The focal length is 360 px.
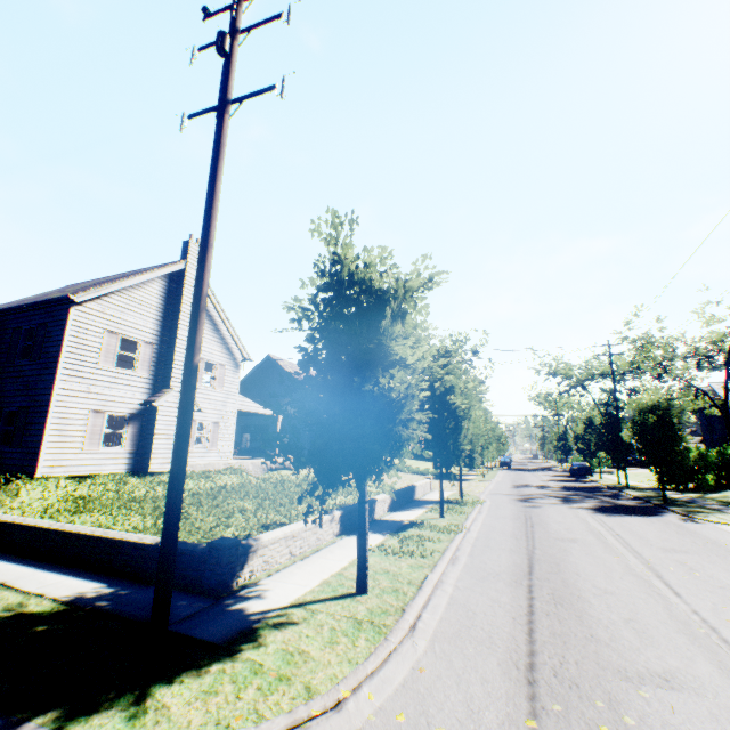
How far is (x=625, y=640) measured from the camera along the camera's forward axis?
555cm

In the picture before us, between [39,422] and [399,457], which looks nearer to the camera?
[399,457]

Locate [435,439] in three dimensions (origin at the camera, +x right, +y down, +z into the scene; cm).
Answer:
(281, 300, 1464)

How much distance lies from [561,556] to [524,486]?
20550 mm

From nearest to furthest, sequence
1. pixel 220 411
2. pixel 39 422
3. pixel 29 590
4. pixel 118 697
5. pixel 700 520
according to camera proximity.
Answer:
pixel 118 697 < pixel 29 590 < pixel 39 422 < pixel 700 520 < pixel 220 411

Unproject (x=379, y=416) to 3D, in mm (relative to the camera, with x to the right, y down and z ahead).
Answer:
(263, 959, 6742)

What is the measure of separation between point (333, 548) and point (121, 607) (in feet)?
16.7

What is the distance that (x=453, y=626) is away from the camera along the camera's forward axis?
5902 millimetres

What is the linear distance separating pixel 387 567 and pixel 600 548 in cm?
697

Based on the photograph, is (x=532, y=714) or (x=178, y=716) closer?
(x=178, y=716)

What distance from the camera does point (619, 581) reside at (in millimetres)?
8078

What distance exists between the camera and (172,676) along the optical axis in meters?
4.30

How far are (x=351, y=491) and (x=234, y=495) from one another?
7.43 m

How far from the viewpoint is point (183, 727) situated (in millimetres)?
3545

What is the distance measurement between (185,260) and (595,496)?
93.1ft

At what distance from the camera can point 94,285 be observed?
669 inches

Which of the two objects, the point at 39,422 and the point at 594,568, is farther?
the point at 39,422

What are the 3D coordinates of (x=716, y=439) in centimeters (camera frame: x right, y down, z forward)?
(3814, 810, 3956)

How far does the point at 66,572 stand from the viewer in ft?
25.3

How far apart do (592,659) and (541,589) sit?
2.65m

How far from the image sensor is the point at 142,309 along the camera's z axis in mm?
17641

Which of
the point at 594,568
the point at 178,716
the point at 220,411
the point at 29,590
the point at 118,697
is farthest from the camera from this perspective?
the point at 220,411

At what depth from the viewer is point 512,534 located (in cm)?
1242
